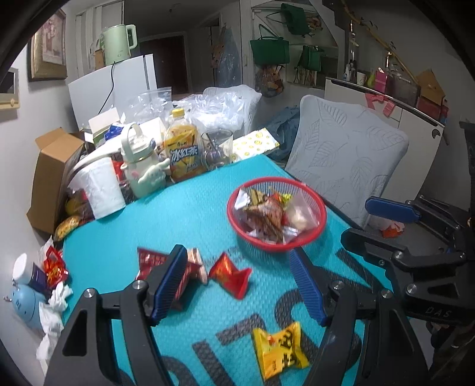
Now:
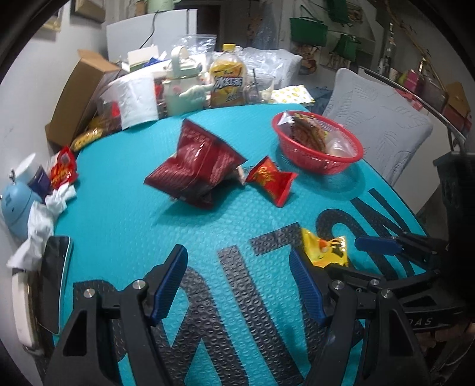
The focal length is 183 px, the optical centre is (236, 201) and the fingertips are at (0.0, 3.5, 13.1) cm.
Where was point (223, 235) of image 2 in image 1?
[193, 333]
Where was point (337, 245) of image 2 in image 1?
[287, 338]
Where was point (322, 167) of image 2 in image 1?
[281, 248]
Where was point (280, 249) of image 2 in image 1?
[241, 339]
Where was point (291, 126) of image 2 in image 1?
[246, 211]
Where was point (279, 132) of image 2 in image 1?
[234, 223]
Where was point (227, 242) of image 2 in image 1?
[197, 338]
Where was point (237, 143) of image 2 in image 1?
[200, 229]
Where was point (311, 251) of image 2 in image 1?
[263, 345]
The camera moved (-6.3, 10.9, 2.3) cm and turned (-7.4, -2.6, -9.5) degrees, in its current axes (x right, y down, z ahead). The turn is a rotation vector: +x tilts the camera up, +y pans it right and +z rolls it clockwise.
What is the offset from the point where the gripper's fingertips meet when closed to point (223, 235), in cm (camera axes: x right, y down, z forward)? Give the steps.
In image 1: (193, 333)
Lens distortion: too large to triangulate
Depth by eye ~ 21.1 cm
Right of the camera = (x - centre x) * depth / focal length = (223 - 236) * 21.1 / 183 = -1.5 cm
Down from the camera = (y - centre y) * depth / focal length = (235 - 201) * 21.1 / 183 = 3.9 cm
Offset = (right, down, depth) - fingertips = (-1.5, 3.9, 21.1) - (0.0, 3.5, 13.1) = (-1.5, 0.4, 8.0) cm
Between the fingers? no
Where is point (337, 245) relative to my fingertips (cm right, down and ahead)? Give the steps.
In image 1: (287, 338)
Lens distortion: too large to triangulate
Depth by eye ~ 16.3 cm
Right of the camera ~ 10.3 cm
Down from the camera ~ 4.6 cm
Offset = (right, down, depth) - fingertips = (10.3, 4.6, 16.3) - (0.0, 3.5, 13.1) = (10.3, 1.1, 3.2) cm
Between the fingers? no
